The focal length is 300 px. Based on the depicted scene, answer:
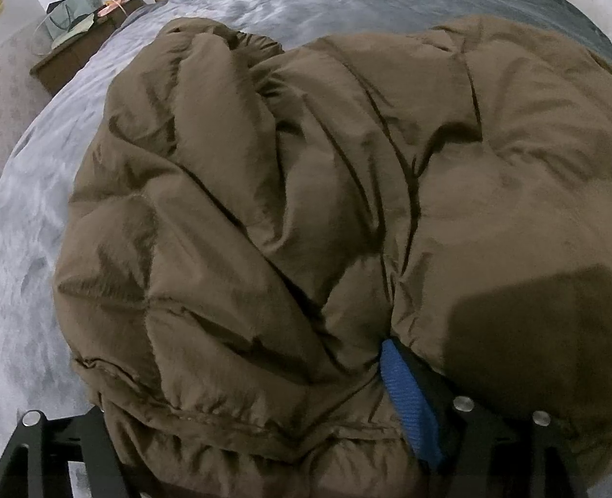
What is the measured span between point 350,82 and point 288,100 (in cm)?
2.9

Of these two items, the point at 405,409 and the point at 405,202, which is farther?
the point at 405,202

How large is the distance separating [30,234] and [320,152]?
1.092 ft

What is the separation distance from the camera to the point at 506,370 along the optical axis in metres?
0.079

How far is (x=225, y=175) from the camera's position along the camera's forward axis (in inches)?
3.86

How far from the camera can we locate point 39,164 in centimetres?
30.2

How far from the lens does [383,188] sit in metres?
0.108

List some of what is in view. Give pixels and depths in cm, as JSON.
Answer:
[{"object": "brown jacket", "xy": [309, 232], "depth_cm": 9.6}]

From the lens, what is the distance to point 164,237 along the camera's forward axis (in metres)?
0.089

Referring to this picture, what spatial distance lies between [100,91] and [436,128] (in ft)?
1.763

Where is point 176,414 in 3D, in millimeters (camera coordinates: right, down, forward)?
(-35, 44, 66)

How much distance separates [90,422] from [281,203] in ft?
0.304

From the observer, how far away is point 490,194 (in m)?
0.104

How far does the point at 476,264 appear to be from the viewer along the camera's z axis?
9.2 cm

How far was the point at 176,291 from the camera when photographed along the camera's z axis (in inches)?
3.15

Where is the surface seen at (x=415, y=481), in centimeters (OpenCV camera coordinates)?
(3.7, 7.3, 7.0)

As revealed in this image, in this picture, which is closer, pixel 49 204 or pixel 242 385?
pixel 242 385
